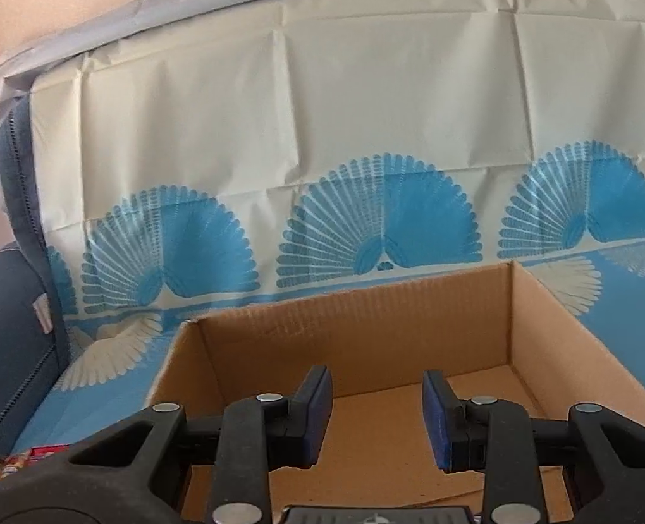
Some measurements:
How far into the scene is the spot at [6, 169], counting from the camera in meters? roughly 0.617 m
Does the spot at [513, 226] appear closer to the camera than the spot at [239, 481] in this picture? True or false? false
Not the pixel distance, the real one: how far is the spot at [513, 226] from the spot at [204, 223] in meters? roughly 0.428 m
Figure out whether the spot at [252, 248] or the spot at [110, 407] is nearer the camera. the spot at [110, 407]
The spot at [252, 248] from the spot at [6, 169], distance in meters? roughly 0.432 m
Give the 3D distance separating the spot at [110, 407] and the spot at [239, 481]. (Unit: meters) roughly 0.517 m
From the camera, how far is the spot at [116, 47] in meters? roughly 0.610 m
depth from camera for the spot at [204, 223]
(Unit: meters) roughly 0.632 m
